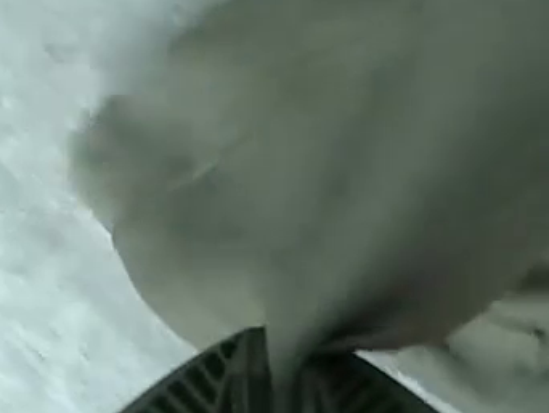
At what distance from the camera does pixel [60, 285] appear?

About 0.289 m.

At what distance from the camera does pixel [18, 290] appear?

About 0.294 m.

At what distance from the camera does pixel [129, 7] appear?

About 0.266 m.

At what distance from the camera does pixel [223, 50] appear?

About 0.237 m.

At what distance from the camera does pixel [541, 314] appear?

About 0.217 m.

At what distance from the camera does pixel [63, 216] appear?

About 0.284 m.

